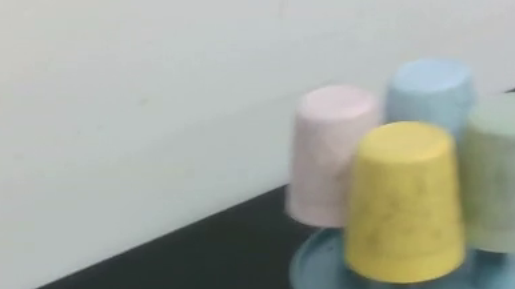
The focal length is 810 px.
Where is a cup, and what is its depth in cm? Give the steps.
Location: (336, 115)
Edges: (301, 222), (349, 85)
Apparent size = sqrt((349 - 301)^2 + (222 - 85)^2) = 145 px
Actual size ≈ 10.8 cm
Distance from the camera = focal length * actual size / apparent size = 810 * 10.8 / 145 = 60.3 cm
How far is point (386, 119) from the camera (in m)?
0.634
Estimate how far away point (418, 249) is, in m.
0.530
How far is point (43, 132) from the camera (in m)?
0.656
